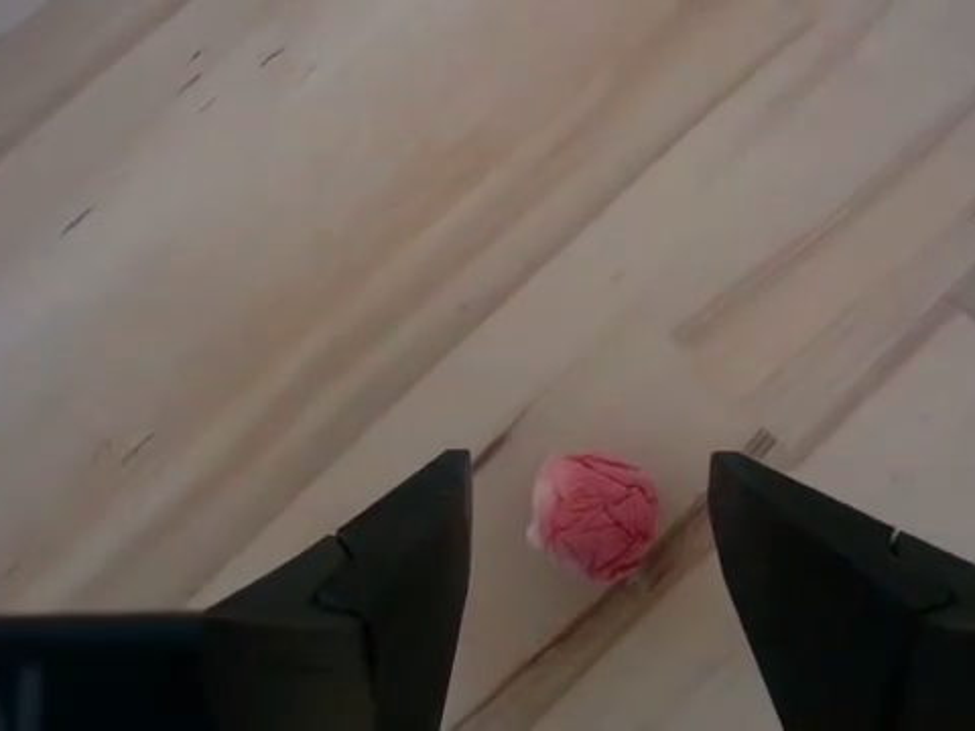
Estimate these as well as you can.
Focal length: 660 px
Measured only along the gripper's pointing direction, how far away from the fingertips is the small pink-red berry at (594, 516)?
Estimated 1.5 cm.
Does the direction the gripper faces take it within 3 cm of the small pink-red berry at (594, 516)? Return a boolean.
True
